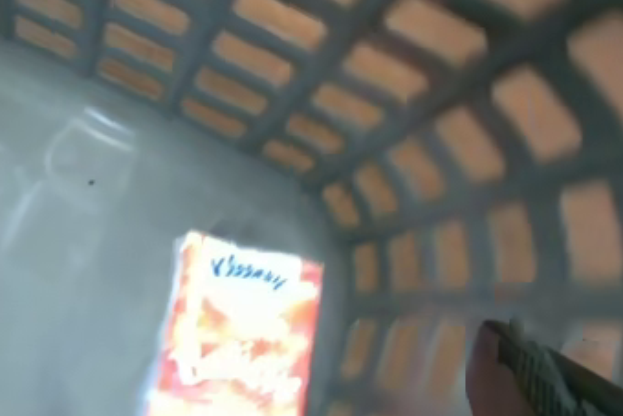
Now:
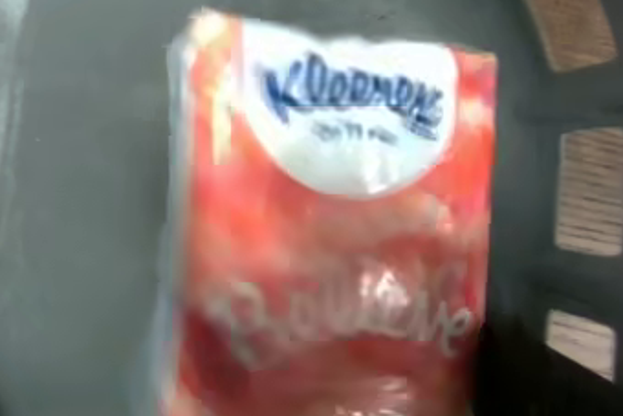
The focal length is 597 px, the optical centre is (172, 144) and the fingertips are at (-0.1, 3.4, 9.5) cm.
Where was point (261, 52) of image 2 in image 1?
[210, 251]
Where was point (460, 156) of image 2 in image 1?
[298, 307]
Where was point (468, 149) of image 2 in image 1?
[302, 305]
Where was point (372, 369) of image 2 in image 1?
[241, 395]
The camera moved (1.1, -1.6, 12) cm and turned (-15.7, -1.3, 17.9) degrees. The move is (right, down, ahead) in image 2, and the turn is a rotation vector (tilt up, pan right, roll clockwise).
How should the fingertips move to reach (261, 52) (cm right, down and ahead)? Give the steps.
Match in image 1: (210, 251)
Lens distortion: too large to triangulate
Depth by eye ~ 8.5 cm
Right of the camera = (x - centre x) * depth / focal length = (261 - 172) * 8.5 / 597 = 1.3 cm
Down from the camera = (y - centre y) * depth / focal length = (52 - 144) * 8.5 / 597 = -1.3 cm
Offset = (right, down, depth) - fingertips = (1.3, -1.3, 8.5) - (-0.1, 3.4, 9.5) = (1.4, -4.7, -1.0) cm
Between the fingers? no
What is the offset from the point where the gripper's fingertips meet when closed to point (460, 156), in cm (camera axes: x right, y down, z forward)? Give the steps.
Match in image 1: (298, 307)
Lens distortion: small
Without the rotation = (298, 307) rotated by (15.7, 1.3, -17.9) degrees = (327, 95)
Disparity in x = 327 - 460 = -133 px
Pixels from centre = 327 - 172 = 155 px
Depth = (focal length * move right - pixels from centre * move ahead) / disparity = (597 * 1.1 - 155 * 12) / (-133) = (656.7 - 1860) / (-133) = -1203.3 / (-133) = 9.0 cm
Right of the camera = (x - centre x) * depth / focal length = (460 - 172) * 9.0 / 597 = 4.3 cm
Down from the camera = (y - centre y) * depth / focal length = (156 - 144) * 9.0 / 597 = 0.2 cm
Offset = (right, down, depth) - fingertips = (4.3, 0.2, 9.0) - (-0.1, 3.4, 9.5) = (4.4, -3.2, -0.5) cm
Between the fingers? no
